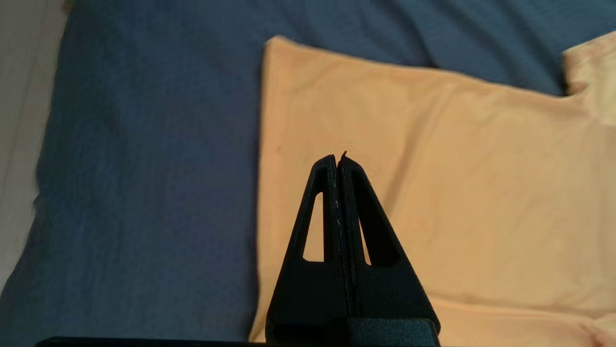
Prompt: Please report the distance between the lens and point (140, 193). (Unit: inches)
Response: 8.9 inches

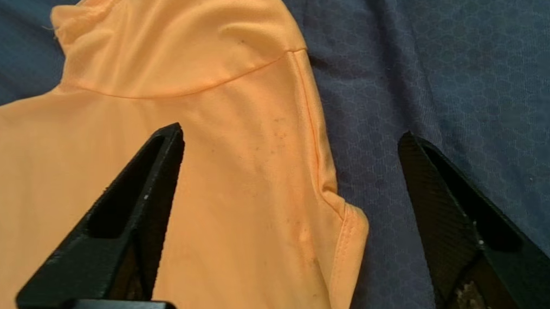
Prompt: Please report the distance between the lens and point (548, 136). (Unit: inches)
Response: 7.0 inches

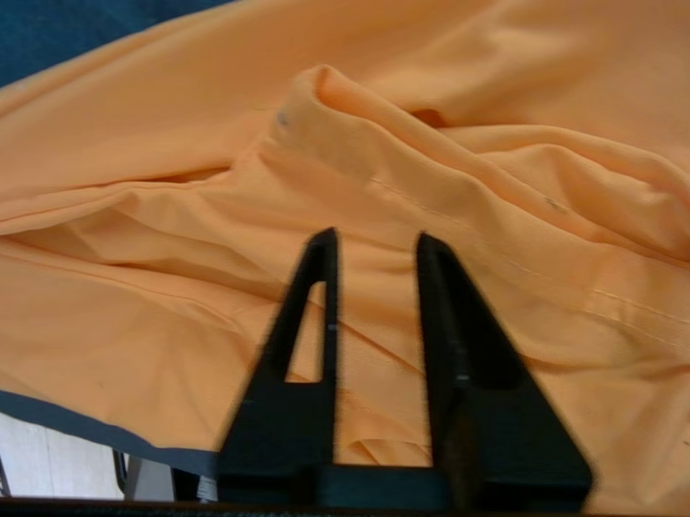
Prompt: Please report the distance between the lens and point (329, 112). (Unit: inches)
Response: 5.3 inches

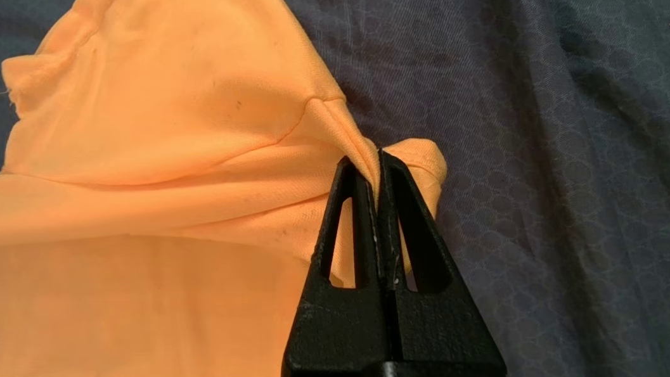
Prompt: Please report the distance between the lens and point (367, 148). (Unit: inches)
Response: 4.7 inches

